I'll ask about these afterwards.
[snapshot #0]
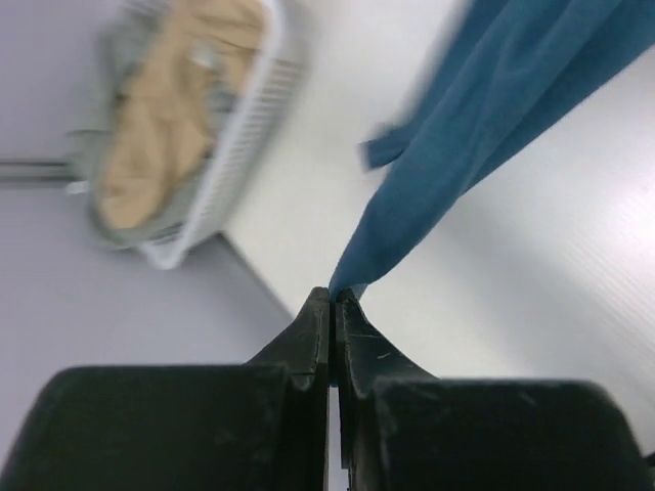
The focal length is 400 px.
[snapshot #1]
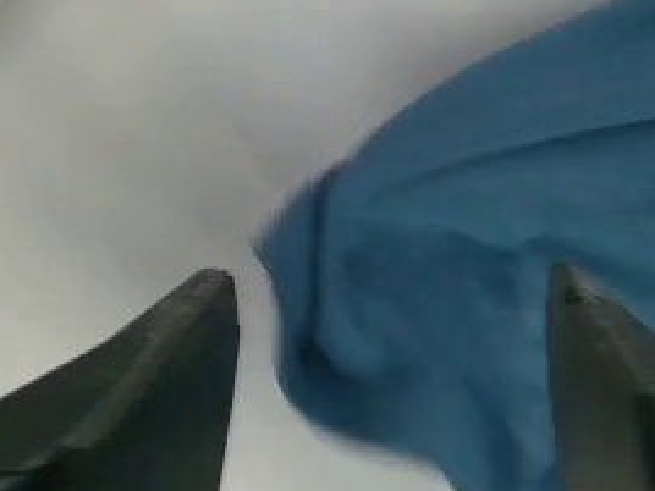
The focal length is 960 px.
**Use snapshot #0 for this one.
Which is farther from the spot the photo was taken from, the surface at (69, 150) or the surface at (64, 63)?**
the surface at (69, 150)

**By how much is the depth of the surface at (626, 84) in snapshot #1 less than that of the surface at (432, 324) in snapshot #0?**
130 mm

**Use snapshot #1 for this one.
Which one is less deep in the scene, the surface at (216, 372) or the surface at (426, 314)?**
the surface at (216, 372)

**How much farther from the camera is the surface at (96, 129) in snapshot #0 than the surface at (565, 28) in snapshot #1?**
197 mm

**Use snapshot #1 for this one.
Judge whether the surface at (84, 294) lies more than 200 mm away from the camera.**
yes

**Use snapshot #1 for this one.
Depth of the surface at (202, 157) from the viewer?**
about 350 mm

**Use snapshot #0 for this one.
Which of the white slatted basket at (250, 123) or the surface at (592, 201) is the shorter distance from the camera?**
the surface at (592, 201)

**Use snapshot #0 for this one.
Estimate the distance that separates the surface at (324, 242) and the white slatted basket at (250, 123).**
about 162 mm

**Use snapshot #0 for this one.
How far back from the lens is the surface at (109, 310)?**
about 469 mm

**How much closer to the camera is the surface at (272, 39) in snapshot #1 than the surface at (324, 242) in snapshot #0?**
150 mm

